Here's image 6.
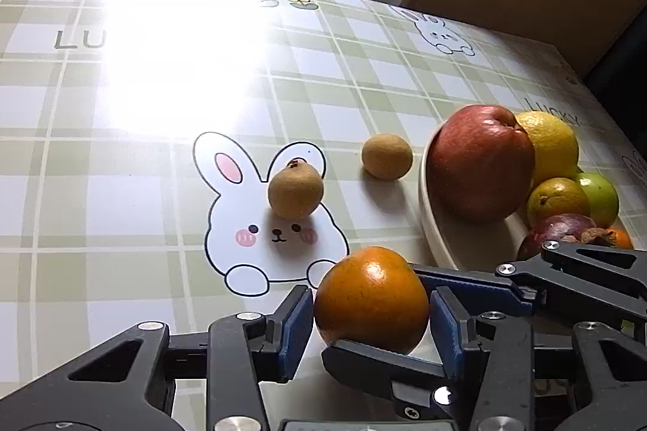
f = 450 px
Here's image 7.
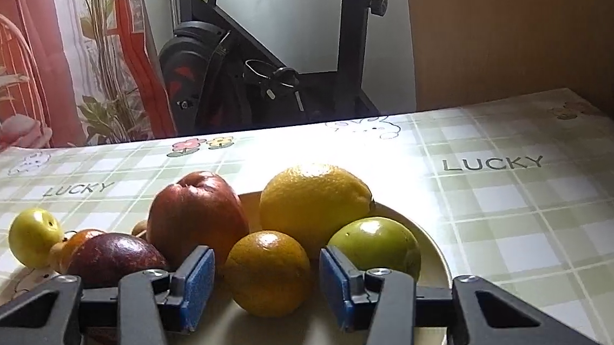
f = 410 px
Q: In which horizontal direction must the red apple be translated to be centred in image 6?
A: Left.
